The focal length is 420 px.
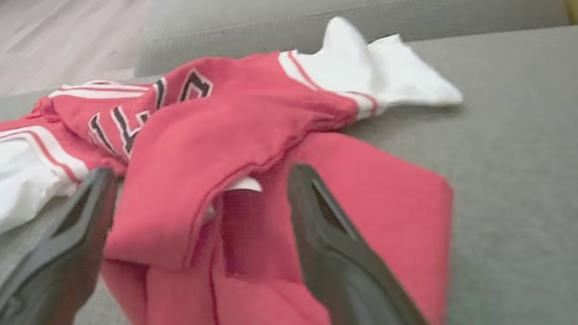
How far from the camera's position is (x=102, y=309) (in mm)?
181

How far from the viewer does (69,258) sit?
0.244 ft

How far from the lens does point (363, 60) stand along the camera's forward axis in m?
0.303

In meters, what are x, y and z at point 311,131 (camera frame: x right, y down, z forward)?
(0.011, -0.016, 0.224)

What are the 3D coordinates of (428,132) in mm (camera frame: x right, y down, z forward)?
(76, -17, 256)

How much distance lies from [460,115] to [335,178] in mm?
117

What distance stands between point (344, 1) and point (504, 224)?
0.410 m

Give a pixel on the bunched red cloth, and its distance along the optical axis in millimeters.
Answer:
(231, 146), 177 millimeters

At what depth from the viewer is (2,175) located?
0.235m

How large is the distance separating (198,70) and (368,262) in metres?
0.210

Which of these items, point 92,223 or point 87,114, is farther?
point 87,114

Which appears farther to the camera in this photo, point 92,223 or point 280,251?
point 280,251

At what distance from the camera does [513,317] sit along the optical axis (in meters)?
0.171

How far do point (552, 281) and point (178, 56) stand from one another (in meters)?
0.489

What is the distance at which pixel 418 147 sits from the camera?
0.809 feet

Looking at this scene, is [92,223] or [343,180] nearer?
[92,223]

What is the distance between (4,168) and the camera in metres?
0.239

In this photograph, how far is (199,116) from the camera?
195mm
